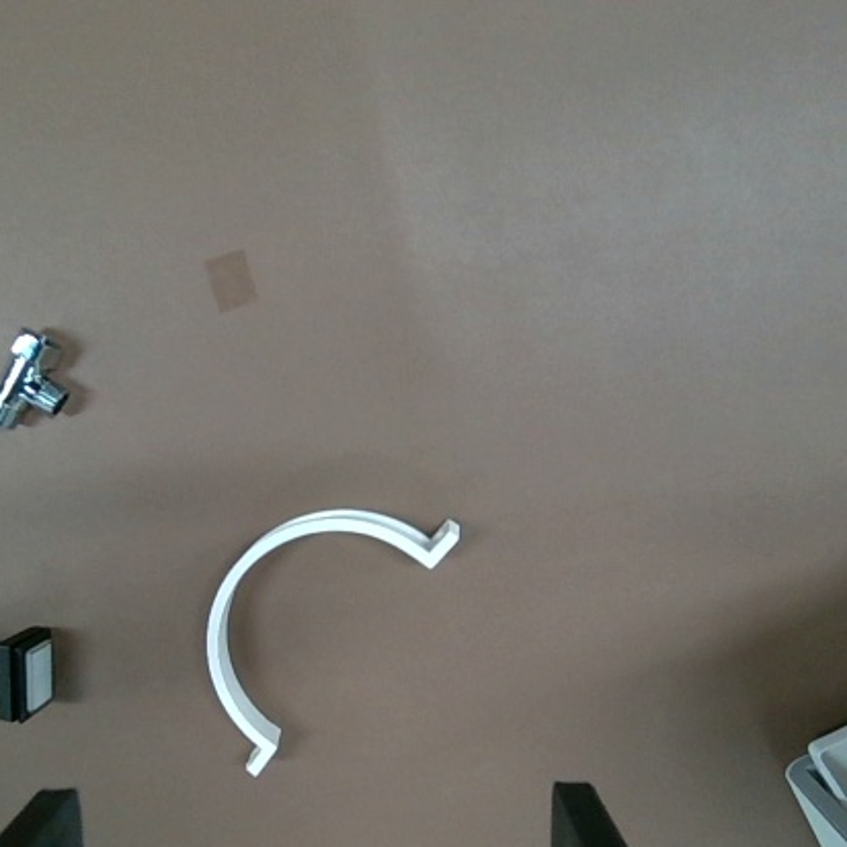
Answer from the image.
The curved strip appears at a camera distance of 0.462 m.
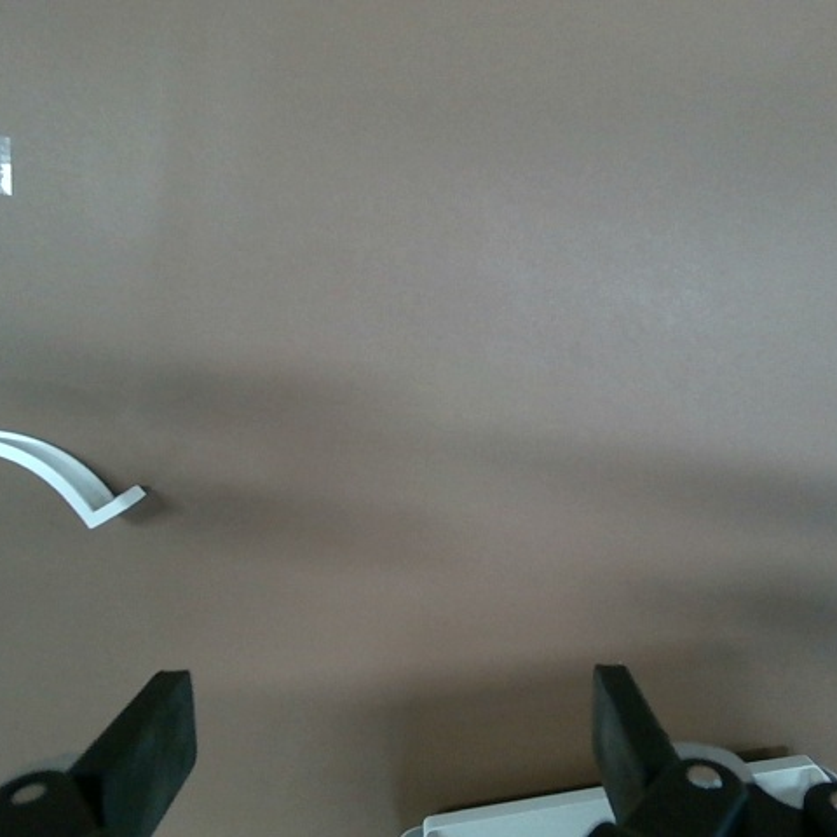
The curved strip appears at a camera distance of 0.366 m.
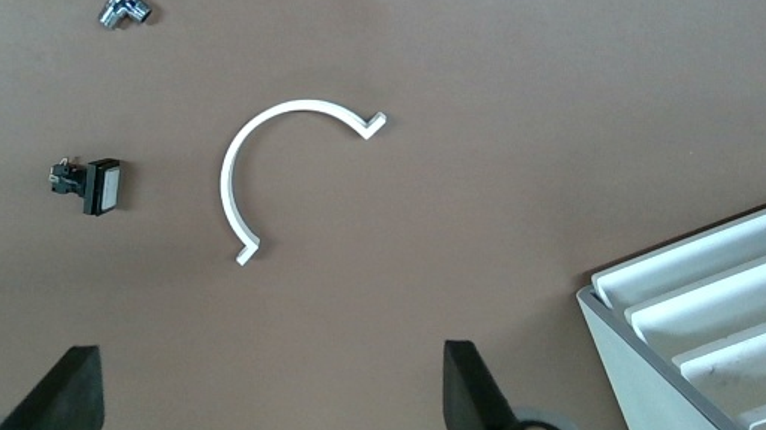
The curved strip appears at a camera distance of 0.542 m.
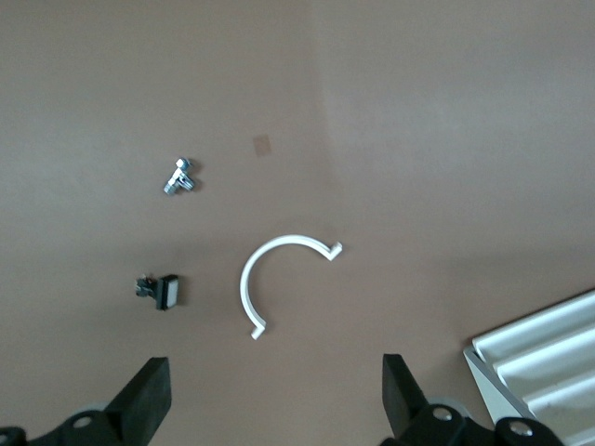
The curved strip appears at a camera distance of 0.543 m.
